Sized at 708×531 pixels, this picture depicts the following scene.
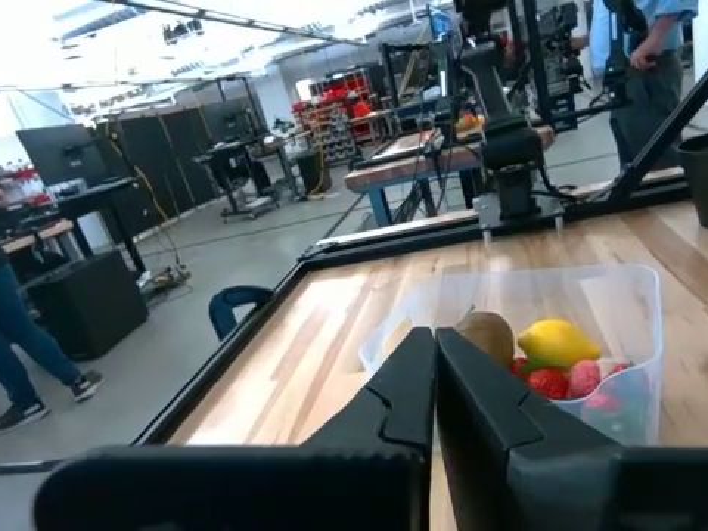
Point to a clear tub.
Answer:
(615, 301)

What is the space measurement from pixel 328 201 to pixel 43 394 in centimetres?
279.5

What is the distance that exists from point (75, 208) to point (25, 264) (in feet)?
1.69

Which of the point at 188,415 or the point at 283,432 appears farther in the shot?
the point at 188,415

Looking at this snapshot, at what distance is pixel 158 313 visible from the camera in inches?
138.16

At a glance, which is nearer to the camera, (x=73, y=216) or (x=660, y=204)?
(x=660, y=204)

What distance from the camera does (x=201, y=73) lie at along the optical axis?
481.4 cm

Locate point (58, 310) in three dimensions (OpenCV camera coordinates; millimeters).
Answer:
(-1707, 262, 2913)

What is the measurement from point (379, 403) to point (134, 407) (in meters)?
2.56

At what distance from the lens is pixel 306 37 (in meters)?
4.66

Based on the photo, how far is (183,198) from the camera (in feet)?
16.48

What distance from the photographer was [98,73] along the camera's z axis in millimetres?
4652

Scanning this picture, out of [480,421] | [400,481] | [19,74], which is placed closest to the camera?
[400,481]

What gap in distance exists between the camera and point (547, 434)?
58mm

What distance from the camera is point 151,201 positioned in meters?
4.69

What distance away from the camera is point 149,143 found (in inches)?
187.55

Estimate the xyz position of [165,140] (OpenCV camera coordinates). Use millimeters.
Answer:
(-1842, -1229, 4891)

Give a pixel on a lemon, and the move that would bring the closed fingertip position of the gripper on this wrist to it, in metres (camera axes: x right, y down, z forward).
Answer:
[558,342], offset (0.141, 0.041, 0.254)

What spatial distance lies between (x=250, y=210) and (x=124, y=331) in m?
2.15
